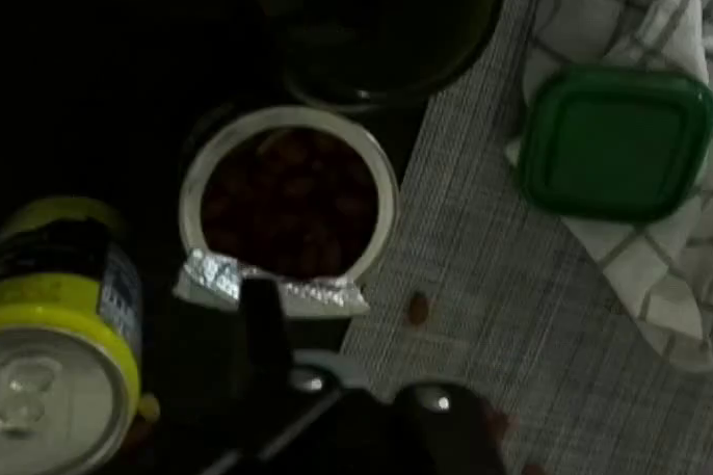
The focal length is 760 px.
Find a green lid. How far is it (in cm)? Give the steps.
Position in the image: (637, 168)
Endpoints: (526, 132), (704, 154)
Span in the image = sqrt((704 - 526)^2 + (154 - 132)^2) = 179 px
Physical span: about 7.9 cm
Depth = focal length * physical span / span in the image = 760 * 7.9 / 179 = 33.5 cm
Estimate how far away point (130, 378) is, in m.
0.234
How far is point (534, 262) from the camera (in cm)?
37.2
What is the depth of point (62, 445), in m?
0.232
